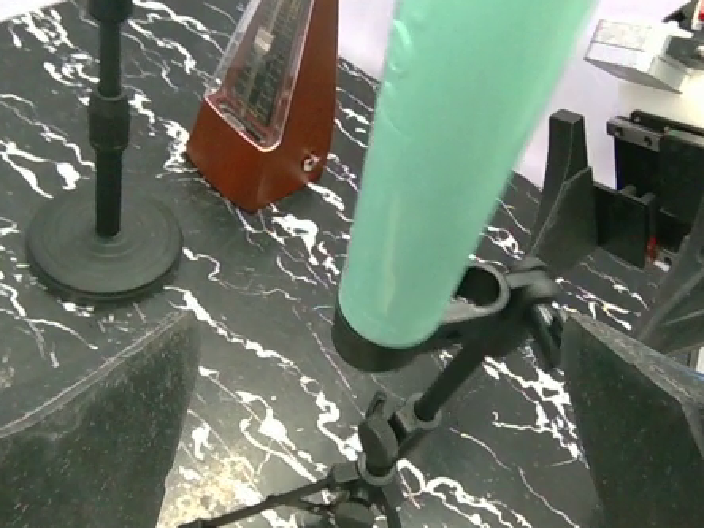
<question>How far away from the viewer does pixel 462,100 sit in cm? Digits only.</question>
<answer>11.6</answer>
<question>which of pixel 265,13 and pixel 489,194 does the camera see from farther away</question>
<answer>pixel 265,13</answer>
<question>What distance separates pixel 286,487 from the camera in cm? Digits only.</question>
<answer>41.1</answer>
